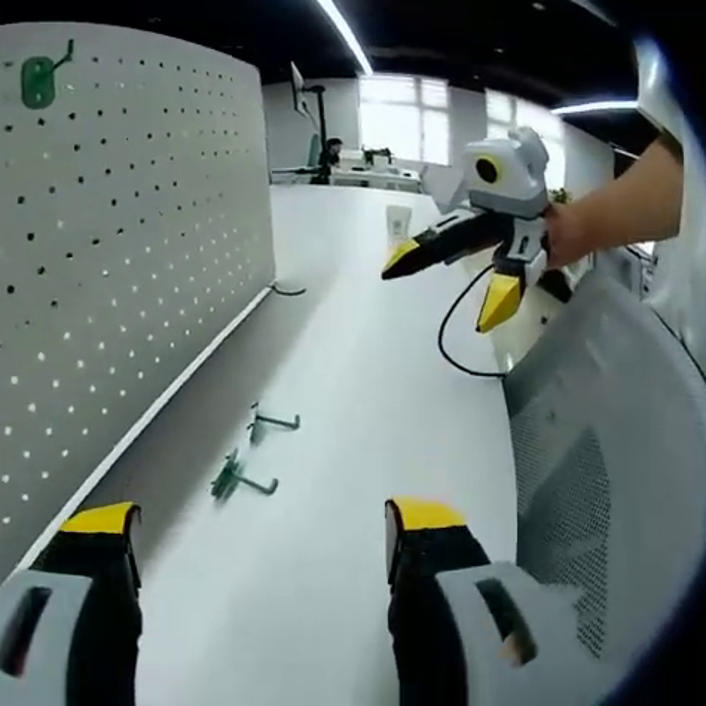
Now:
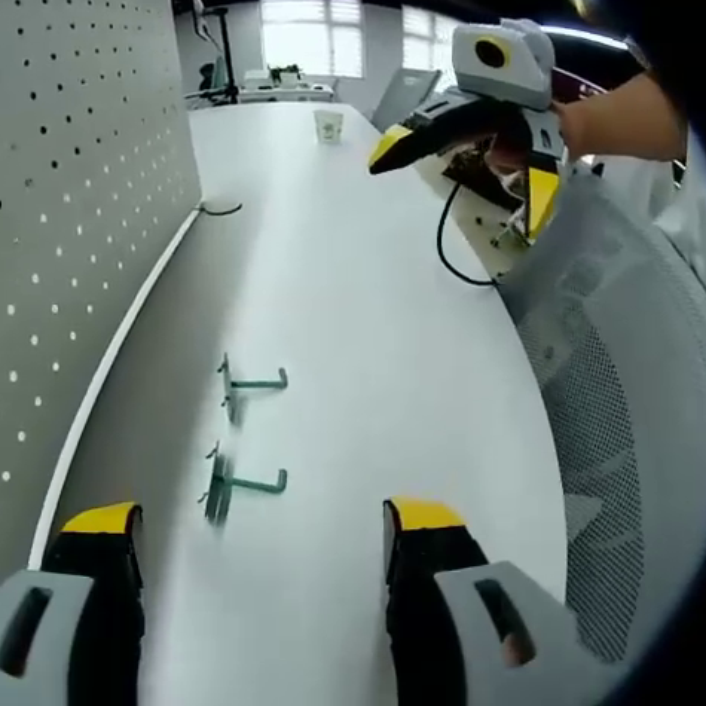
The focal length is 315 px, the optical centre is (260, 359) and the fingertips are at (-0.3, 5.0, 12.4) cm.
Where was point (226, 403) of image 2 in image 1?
[251, 428]
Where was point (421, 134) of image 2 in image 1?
[427, 247]
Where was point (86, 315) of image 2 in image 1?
[153, 365]
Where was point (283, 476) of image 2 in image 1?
[274, 483]
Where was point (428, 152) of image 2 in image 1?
[436, 261]
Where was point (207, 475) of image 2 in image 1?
[220, 468]
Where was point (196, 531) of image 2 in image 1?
[205, 504]
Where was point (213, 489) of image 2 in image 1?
[223, 477]
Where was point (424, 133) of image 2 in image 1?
[430, 246]
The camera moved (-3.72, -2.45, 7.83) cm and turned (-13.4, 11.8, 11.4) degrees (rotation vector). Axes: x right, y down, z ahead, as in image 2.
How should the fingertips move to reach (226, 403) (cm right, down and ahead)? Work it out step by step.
Match in image 1: (251, 428)
Lens distortion: small
With the camera's turn undone = (251, 428) rotated by (13.4, -11.8, -11.4) degrees = (193, 361)
Shift in y = 361 - 403 = -42 px
Pixels from centre = 361 - 359 = 2 px
Depth = (focal length · move down - pixels from centre · move ahead) / shift = (315 · (-2.45) - 2 · 7.83) / (-42) = (-771.75 - 15.66) / (-42) = -787.41 / (-42) = 18.7 cm
Right of the camera = (x - centre x) · depth / focal length = (226 - 260) · 18.7 / 315 = -2.0 cm
Down from the camera = (y - centre y) · depth / focal length = (403 - 359) · 18.7 / 315 = 2.6 cm
Offset = (right, down, depth) - fingertips = (-2.0, 2.6, 18.7) - (-0.3, 5.0, 12.4) = (-1.7, -2.4, 6.3) cm
Between the fingers? no
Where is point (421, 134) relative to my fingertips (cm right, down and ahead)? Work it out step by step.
Match in image 1: (427, 247)
Lens distortion: too large to triangulate
Estimated depth ≈ 15.7 cm
Right of the camera ≈ 11.3 cm
Down from the camera ≈ -15.8 cm
Offset = (right, down, depth) - fingertips = (11.3, -15.8, 15.7) - (-0.3, 5.0, 12.4) = (11.6, -20.8, 3.3) cm
Between the fingers? no
